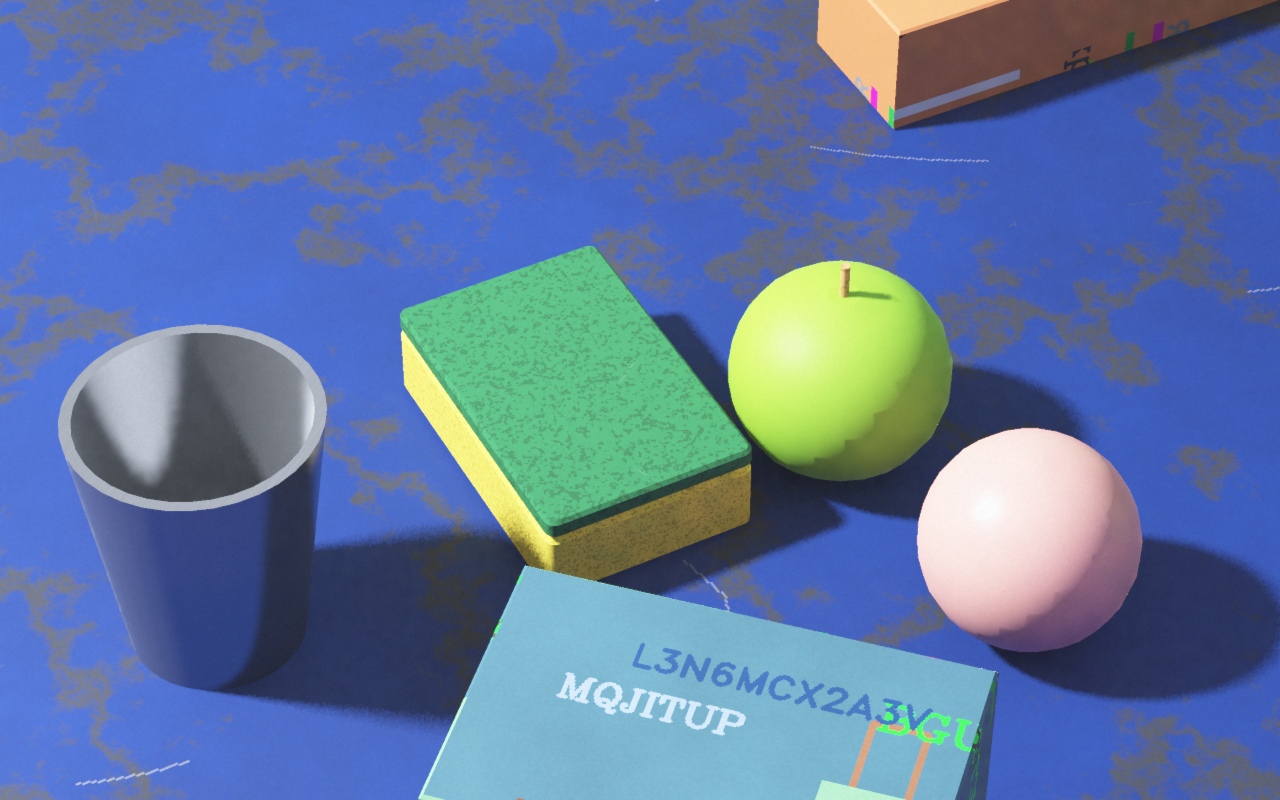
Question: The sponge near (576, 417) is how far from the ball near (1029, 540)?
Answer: Straight line: 0.131 meters.

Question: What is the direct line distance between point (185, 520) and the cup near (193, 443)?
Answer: Straight line: 0.065 meters.

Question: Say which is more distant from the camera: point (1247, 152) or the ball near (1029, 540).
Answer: I'd go with point (1247, 152).

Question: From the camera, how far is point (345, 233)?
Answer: It's roughly 1.020 meters from the lens.

